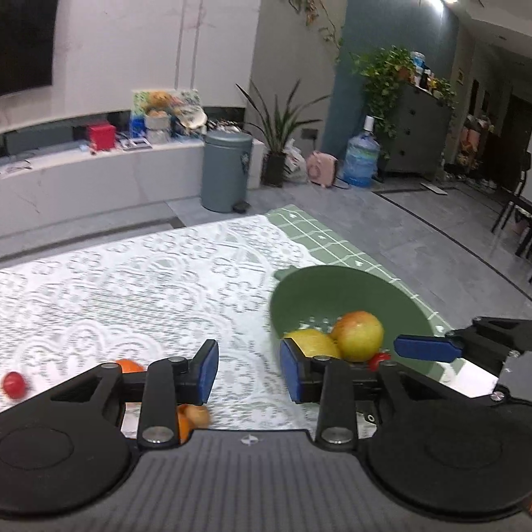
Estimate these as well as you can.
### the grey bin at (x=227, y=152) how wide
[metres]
0.235 m

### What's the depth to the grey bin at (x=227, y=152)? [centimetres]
140.0 cm

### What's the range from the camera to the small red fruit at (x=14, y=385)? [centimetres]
24.2 cm

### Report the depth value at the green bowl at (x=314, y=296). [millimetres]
395 mm

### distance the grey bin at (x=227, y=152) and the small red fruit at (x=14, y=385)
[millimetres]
1366 mm

